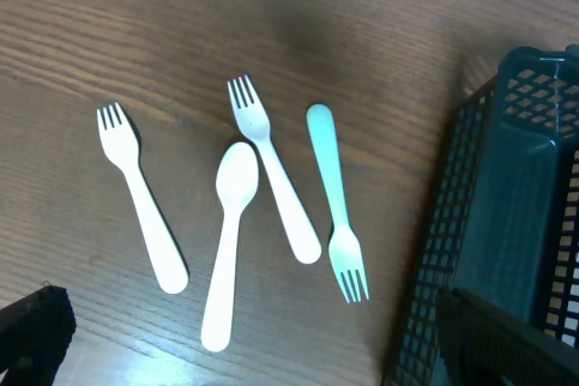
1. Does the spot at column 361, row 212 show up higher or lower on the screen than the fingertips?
Higher
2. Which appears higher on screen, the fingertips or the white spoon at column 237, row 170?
The white spoon at column 237, row 170
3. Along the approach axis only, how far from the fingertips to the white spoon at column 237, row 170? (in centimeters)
20.9 centimeters
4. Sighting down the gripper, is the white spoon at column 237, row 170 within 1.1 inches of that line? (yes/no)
No
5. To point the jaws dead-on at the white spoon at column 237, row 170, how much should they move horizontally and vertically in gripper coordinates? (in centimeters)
Left 0.8 centimeters and down 6.5 centimeters
